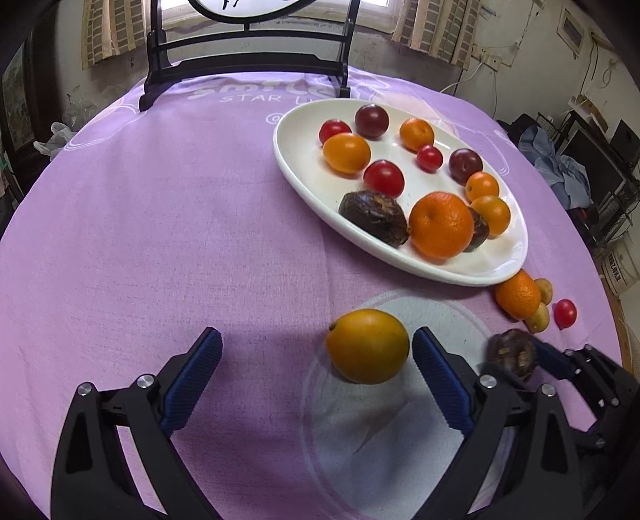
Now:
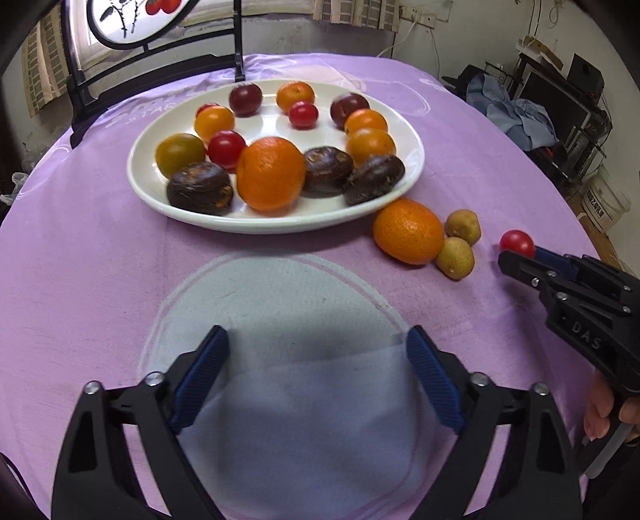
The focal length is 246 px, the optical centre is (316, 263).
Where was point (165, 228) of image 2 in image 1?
[324, 247]
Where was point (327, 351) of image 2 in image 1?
hidden
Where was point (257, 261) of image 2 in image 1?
[419, 301]
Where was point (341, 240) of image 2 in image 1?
[473, 292]
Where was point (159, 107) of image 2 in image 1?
[261, 96]
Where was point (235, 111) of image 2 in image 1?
[361, 130]
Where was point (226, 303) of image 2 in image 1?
hidden
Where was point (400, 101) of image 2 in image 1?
[487, 156]
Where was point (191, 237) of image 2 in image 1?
[353, 264]
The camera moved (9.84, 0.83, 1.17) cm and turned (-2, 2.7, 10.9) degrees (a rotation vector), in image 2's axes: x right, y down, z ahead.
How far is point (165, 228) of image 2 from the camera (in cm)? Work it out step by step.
Match in image 1: (324, 247)
Lens distortion: too large to triangulate
Estimated depth ≈ 14.9 cm
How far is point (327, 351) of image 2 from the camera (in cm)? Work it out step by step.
Match in image 1: hidden, so can't triangulate
Estimated depth ≈ 11.9 cm
